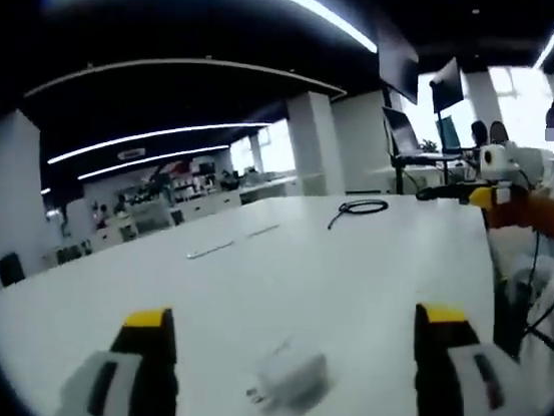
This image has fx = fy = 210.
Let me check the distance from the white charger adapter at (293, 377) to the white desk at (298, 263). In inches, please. 10.8 in
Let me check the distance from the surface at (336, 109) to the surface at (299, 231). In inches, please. 223.5 in
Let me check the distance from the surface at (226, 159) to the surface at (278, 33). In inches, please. 187.8 in
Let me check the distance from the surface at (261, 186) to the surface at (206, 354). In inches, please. 130.2 in
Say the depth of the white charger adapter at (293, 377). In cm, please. 10.9 cm
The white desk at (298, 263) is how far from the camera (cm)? 38.1 cm
